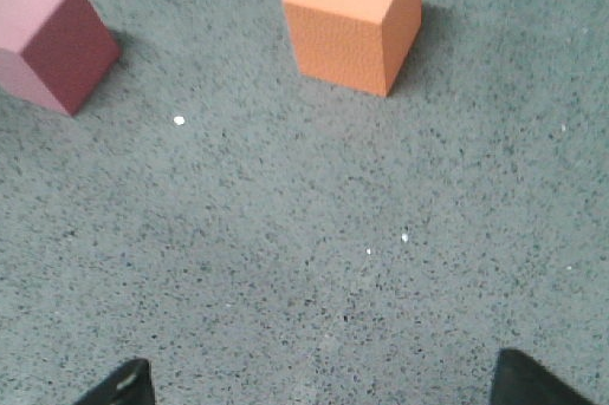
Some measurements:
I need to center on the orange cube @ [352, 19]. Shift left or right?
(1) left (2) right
2
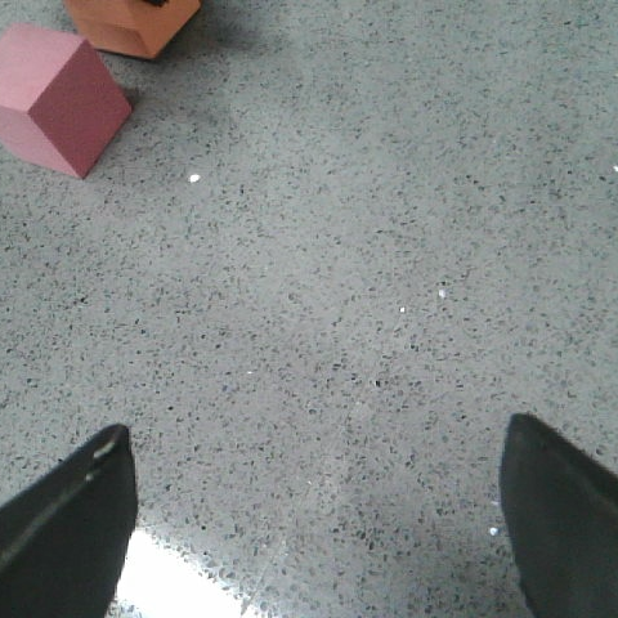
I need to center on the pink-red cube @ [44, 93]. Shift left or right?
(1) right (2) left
2
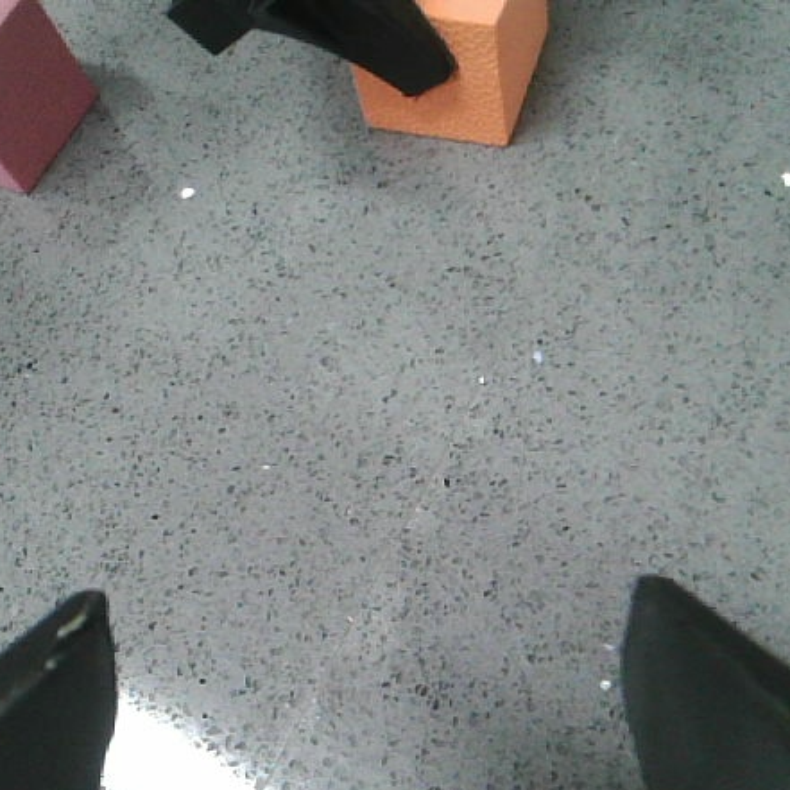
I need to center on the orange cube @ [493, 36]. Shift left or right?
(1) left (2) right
2
